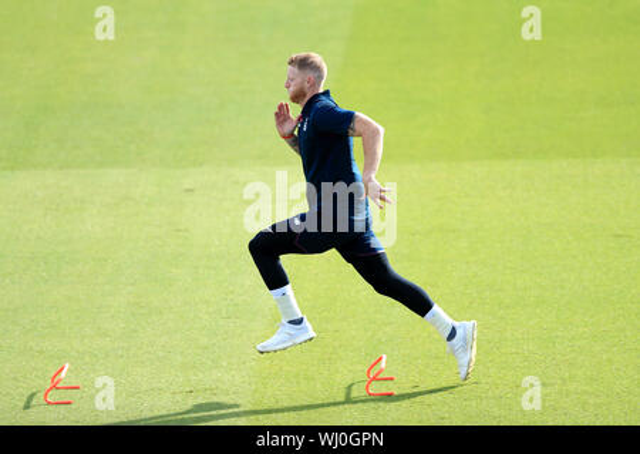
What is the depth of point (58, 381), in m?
12.852
